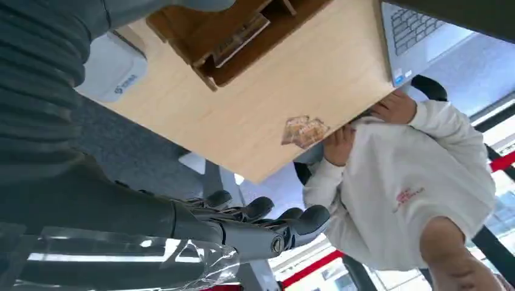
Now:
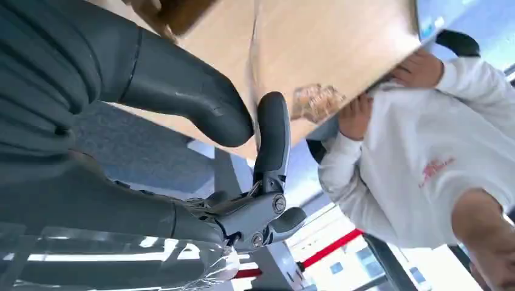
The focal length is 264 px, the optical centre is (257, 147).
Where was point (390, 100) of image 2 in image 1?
[371, 132]
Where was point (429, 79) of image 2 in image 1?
[404, 117]
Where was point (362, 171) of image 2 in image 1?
[342, 194]
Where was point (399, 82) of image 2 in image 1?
[379, 117]
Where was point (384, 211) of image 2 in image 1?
[361, 233]
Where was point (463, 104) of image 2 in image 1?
[434, 141]
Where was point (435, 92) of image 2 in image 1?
[410, 128]
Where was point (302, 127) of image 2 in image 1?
[290, 151]
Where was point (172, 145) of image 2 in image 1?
[164, 157]
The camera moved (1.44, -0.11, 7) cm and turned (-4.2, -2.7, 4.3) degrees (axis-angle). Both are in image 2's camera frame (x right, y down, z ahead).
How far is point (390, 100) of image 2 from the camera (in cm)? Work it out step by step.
Match in image 1: (371, 132)
Lens distortion: small
With the camera's turn undone = (371, 132) rotated by (4.2, 2.7, -4.3) degrees = (385, 103)
Parallax in x = 385 − 390 = -5 px, too small to triangulate
Depth ≈ 82.5 cm
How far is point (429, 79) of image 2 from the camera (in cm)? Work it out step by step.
Match in image 1: (404, 117)
Lens distortion: small
With the camera's turn undone = (404, 117) rotated by (4.2, 2.7, -4.3) degrees = (419, 84)
Parallax in x = 419 − 429 = -10 px
Pixels from centre = 419 − 257 = 162 px
Depth = (focal length × move right − pixels from centre × move ahead) / parallax = (264 × 1.44 − 162 × 7) / (-10) = (380.16 − 1134) / (-10) = -753.84 / (-10) = 75.4 cm
